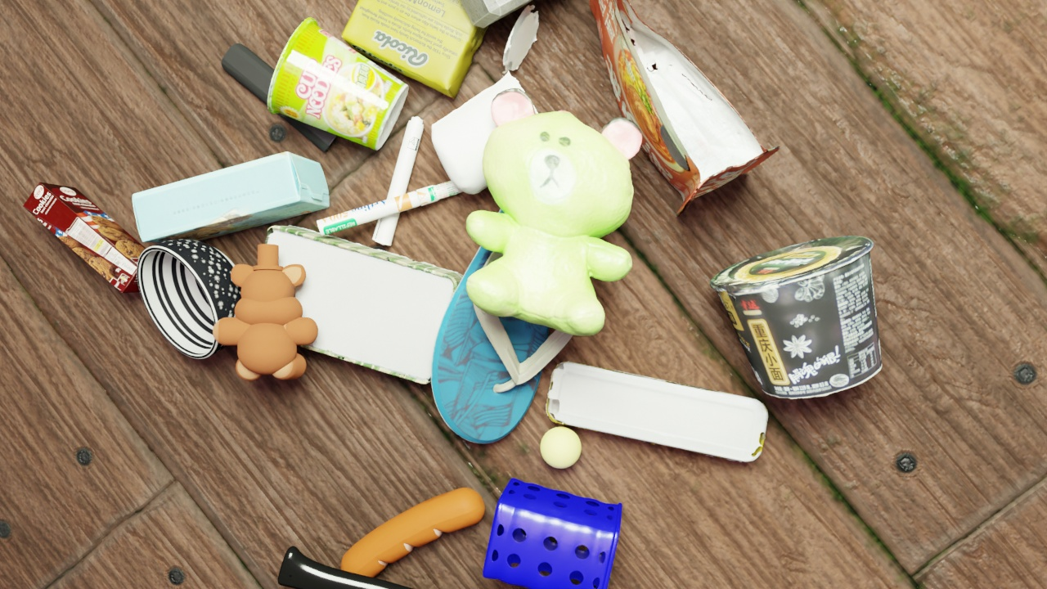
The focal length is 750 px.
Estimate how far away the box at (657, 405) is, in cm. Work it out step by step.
Edges: (549, 388), (766, 432)
Actual span across the view ≈ 21.4 cm
Span in pixels = √((766 - 549)² + (432 - 388)²) = 221 px
Depth = focal length × actual span / span in pixels = 750 × 21.4 / 221 = 72.6 cm
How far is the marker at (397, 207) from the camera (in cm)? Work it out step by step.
Edges: (317, 229), (456, 186)
Actual span across the view ≈ 14.4 cm
Span in pixels = √((456 - 317)² + (229 - 186)²) = 145 px
Depth = focal length × actual span / span in pixels = 750 × 14.4 / 145 = 74.5 cm
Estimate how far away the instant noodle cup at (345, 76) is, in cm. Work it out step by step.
Edges: (278, 59), (399, 114)
Actual span across the view ≈ 12.8 cm
Span in pixels = √((399 - 278)² + (114 - 59)²) = 133 px
Depth = focal length × actual span / span in pixels = 750 × 12.8 / 133 = 72.2 cm
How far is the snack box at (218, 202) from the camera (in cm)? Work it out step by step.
Edges: (136, 224), (324, 174)
Actual span across the view ≈ 19.6 cm
Span in pixels = √((324 - 136)² + (224 - 174)²) = 195 px
Depth = focal length × actual span / span in pixels = 750 × 19.6 / 195 = 75.4 cm
